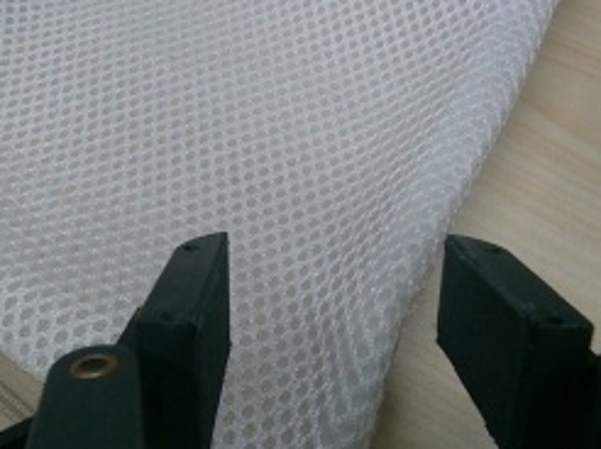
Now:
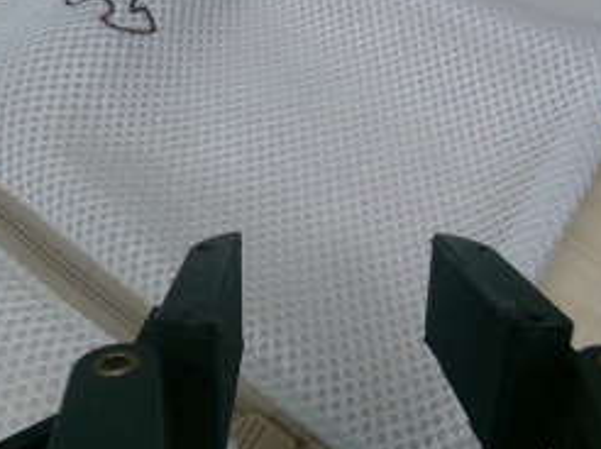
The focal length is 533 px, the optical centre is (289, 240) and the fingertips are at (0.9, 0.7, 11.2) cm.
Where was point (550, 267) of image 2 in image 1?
[463, 215]
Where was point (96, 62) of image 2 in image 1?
out of view
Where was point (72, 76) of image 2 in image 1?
out of view
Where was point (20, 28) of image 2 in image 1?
out of view
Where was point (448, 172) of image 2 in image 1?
[340, 109]
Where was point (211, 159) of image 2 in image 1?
[57, 126]
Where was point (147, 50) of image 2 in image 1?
out of view
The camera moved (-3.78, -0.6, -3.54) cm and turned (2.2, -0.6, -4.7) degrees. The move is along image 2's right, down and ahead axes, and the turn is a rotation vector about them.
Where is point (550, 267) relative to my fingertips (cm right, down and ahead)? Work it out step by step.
Same point in image 1: (463, 215)
Lens distortion: small
Without the rotation = (463, 215) rotated by (-2.2, 0.6, 4.7) degrees = (470, 250)
Disparity in x = 470 − 550 = -80 px
Pixels from centre = 470 − 289 = 181 px
Depth = (focal length × move right − pixels from centre × move ahead) / disparity = (533 × (-3.78) − 181 × (-3.54)) / (-80) = (-2014.74 − (-640.74)) / (-80) = -1374 / (-80) = 17.2 cm
Right of the camera = (x − centre x) × depth / focal length = (550 − 289) × 17.2 / 533 = 8.4 cm
Down from the camera = (y − centre y) × depth / focal length = (267 − 240) × 17.2 / 533 = 0.9 cm
Offset = (right, down, depth) − fingertips = (8.4, 0.9, 17.2) − (0.9, 0.7, 11.2) = (7.5, 0.2, 6.0) cm
Between the fingers? no
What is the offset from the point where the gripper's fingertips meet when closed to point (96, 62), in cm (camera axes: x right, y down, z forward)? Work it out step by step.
Same point in image 1: out of view, so can't triangulate
Depth ≈ 19.5 cm
Right of the camera = (x − centre x) × depth / focal length = (96 − 289) × 19.5 / 533 = -7.1 cm
Down from the camera = (y − centre y) × depth / focal length = (62 − 240) × 19.5 / 533 = -6.5 cm
Offset = (right, down, depth) − fingertips = (-7.1, -6.5, 19.5) − (0.9, 0.7, 11.2) = (-8.0, -7.2, 8.3) cm
Between the fingers? no
